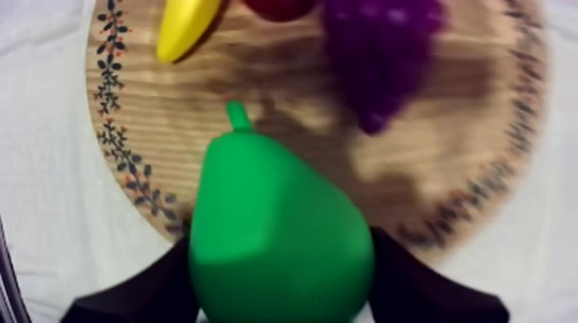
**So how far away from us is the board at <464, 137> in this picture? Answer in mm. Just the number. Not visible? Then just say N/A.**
180

